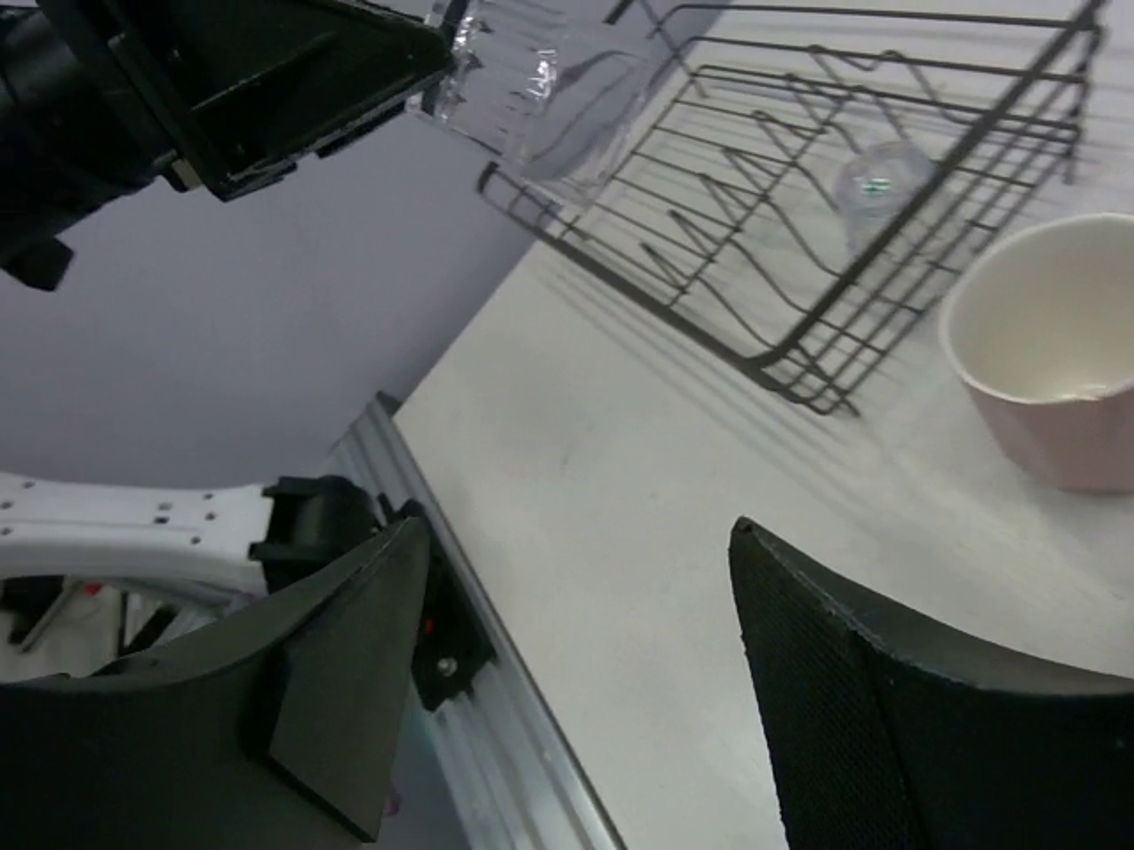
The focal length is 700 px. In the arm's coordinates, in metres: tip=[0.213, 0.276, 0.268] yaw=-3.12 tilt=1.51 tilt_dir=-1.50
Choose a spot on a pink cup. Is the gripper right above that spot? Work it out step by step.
Pink cup: pixel (1037, 319)
Spot straight below the gripper: (922, 732)
Offset right in the picture ≈ 0.105 m
Offset up in the picture ≈ 0.133 m
Picture right, in the arm's axes = (cos(yaw), sin(yaw)) = (cos(-3.12), sin(-3.12)) = (-1.000, -0.022)
Picture up, in the arm's axes = (-sin(yaw), cos(yaw)) = (0.022, -1.000)
Move = offset right × picture right + offset up × picture up = 0.105 × (-1.000, -0.022) + 0.133 × (0.022, -1.000) = (-0.102, -0.135) m
New position = tip + move = (0.213, 0.276) + (-0.102, -0.135) = (0.111, 0.141) m
Length of the move = √((-0.102)² + (-0.135)²) = 0.169 m
Lined up (within 0.02 m)? 0.169 ≥ 0.02, so no
